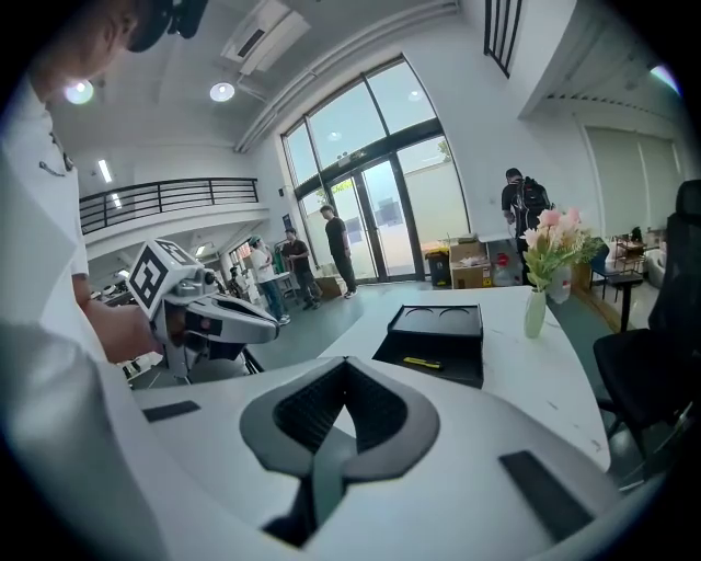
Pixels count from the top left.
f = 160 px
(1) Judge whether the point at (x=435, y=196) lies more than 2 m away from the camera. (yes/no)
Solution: yes
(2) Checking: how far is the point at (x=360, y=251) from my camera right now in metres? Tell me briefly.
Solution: The camera is 3.64 m from the point at (x=360, y=251).
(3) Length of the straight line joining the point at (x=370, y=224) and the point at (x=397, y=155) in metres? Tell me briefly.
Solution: It comes to 1.42 m.
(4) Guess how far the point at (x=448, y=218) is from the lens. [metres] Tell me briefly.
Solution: About 2.52 m from the camera.
